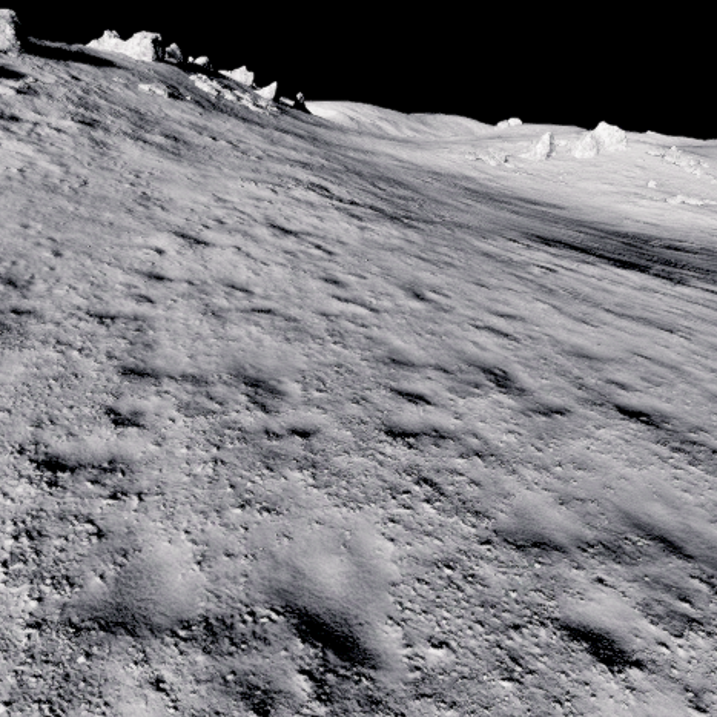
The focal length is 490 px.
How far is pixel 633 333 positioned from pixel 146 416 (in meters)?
10.7

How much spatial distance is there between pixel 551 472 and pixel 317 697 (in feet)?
13.5

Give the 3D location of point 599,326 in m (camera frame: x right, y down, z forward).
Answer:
(5.74, -0.73, 11.77)

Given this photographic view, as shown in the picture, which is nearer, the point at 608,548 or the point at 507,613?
the point at 507,613

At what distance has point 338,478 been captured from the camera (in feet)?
18.8

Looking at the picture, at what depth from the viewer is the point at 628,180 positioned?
4390 centimetres

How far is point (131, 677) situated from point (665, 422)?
8.03 metres

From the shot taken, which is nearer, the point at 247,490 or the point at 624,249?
the point at 247,490

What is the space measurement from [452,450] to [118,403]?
4.51m

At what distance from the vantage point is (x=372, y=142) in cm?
4896

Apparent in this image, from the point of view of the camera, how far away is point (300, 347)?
865 centimetres

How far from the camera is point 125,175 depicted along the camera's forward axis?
18349 mm

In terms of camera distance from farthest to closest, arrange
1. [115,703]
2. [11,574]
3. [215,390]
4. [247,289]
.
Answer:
[247,289] → [215,390] → [11,574] → [115,703]

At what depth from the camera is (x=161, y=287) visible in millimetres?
10280

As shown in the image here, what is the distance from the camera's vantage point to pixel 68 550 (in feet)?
14.5

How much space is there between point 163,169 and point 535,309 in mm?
15873

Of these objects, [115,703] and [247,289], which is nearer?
[115,703]

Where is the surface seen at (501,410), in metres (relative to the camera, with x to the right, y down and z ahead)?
(2.21, 0.83, 7.58)

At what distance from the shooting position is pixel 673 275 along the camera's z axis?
1846 centimetres

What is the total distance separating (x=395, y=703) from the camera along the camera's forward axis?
11.6 ft

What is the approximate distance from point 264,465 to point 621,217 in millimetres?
37029

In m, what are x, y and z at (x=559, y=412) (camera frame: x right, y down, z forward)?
(3.19, 0.87, 7.76)

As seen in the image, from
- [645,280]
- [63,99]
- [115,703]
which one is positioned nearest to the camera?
[115,703]
